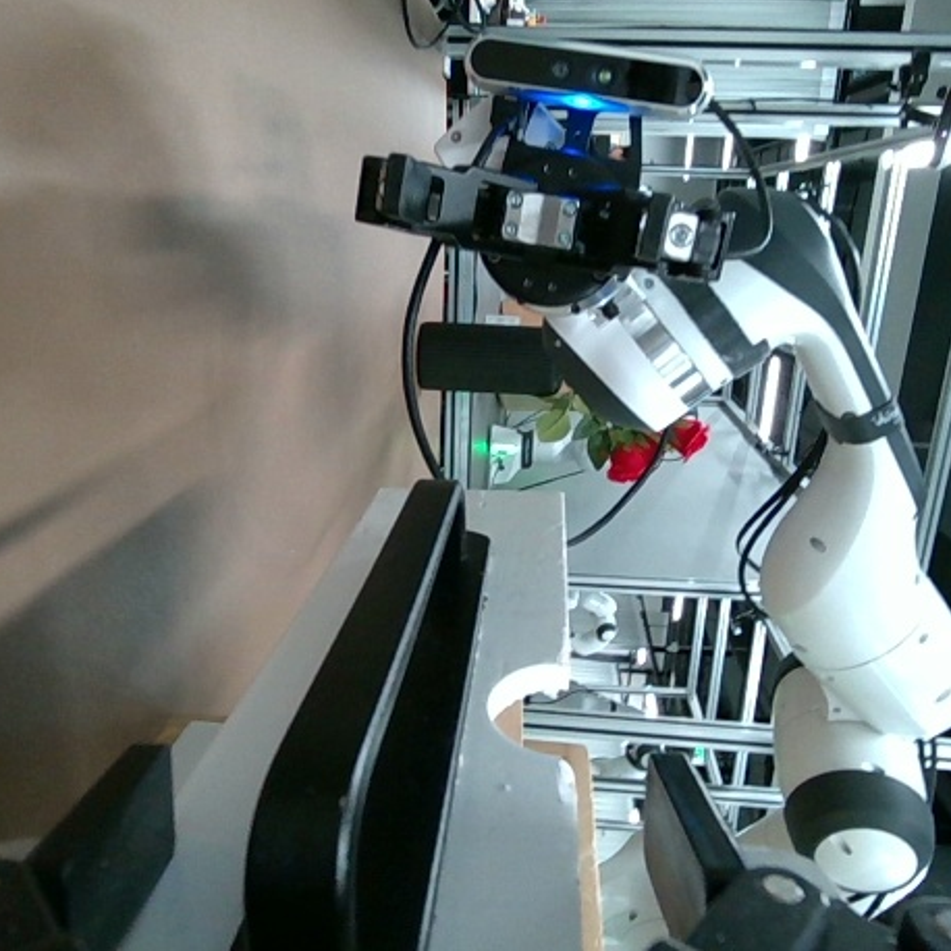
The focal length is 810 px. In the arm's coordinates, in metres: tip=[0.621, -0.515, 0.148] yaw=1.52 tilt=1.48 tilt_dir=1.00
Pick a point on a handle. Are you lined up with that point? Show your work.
Handle: at (383, 723)
Going straight down, the gripper lands at: (410, 766)
Error right in the picture ≈ -0.005 m
Error up in the picture ≈ 0.020 m
Picture right, in the arm's axes = (cos(yaw), sin(yaw)) = (cos(1.52), sin(1.52)) = (0.051, 0.999)
Picture up, in the arm's axes = (-sin(yaw), cos(yaw)) = (-0.999, 0.051)
Move = error right * picture right + error up * picture up = -0.005 * (0.051, 0.999) + 0.020 * (-0.999, 0.051) = (-0.020, -0.004) m
Goal = tip + move = (0.621, -0.515) + (-0.020, -0.004) = (0.601, -0.519) m
Length of the move = sqrt((-0.020)^2 + (-0.004)^2) = 0.02040 m
Lined up (within 0.02 m)? 0.02040 >= 0.02, so no
